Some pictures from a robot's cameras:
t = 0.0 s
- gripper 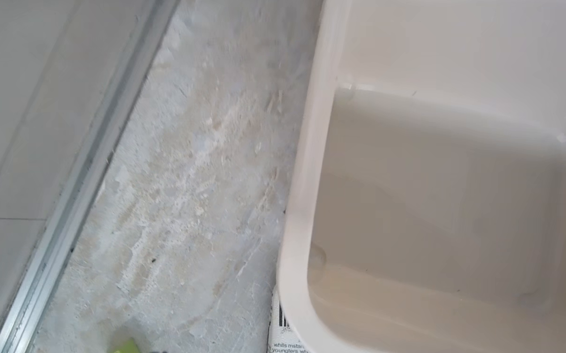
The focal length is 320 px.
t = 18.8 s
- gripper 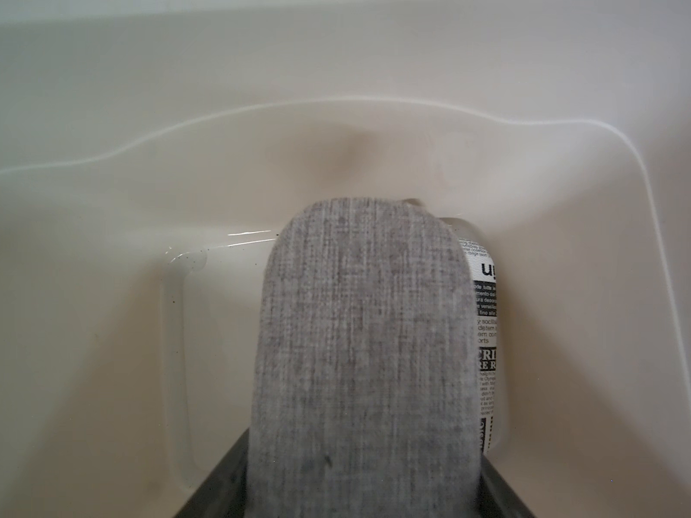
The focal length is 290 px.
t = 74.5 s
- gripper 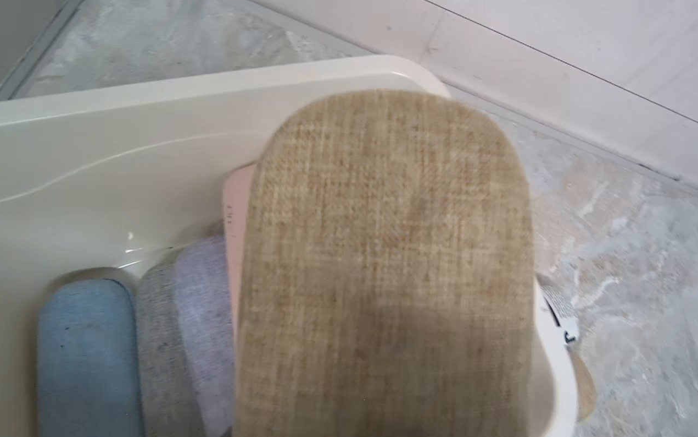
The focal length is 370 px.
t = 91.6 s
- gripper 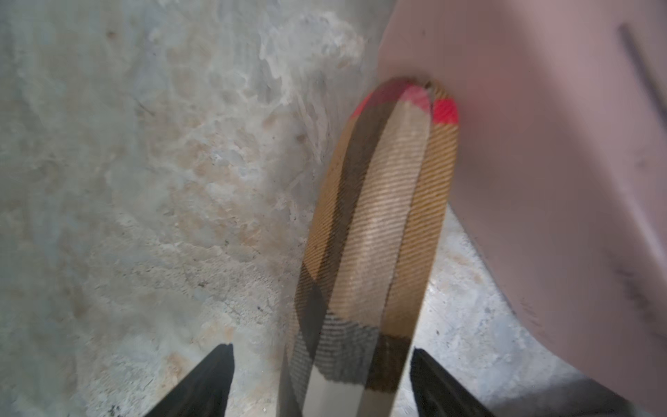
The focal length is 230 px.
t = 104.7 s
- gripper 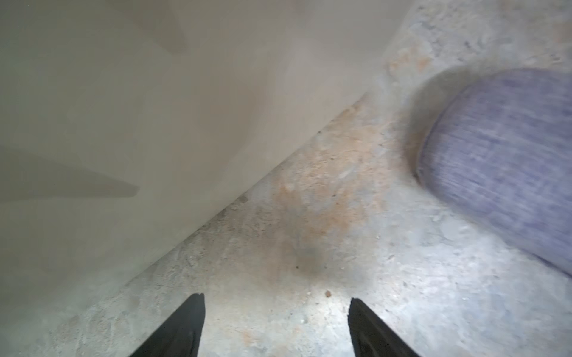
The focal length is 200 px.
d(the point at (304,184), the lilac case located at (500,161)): 8.7 cm
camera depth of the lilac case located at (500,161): 7.9 cm
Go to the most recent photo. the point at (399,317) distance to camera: 11.7 cm
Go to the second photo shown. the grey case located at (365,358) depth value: 6.2 cm
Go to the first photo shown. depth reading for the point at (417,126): 33.4 cm
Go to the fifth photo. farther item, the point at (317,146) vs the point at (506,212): The point at (317,146)
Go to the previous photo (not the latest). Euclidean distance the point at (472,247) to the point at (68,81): 21.2 cm
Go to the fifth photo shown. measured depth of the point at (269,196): 13.3 cm
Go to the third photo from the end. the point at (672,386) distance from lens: 38.4 cm
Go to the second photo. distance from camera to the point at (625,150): 11.1 cm
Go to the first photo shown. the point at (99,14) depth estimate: 30.4 cm
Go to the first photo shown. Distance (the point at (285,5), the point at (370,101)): 13.1 cm
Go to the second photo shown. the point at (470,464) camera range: 6.0 cm
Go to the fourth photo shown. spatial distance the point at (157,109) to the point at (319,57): 8.1 cm
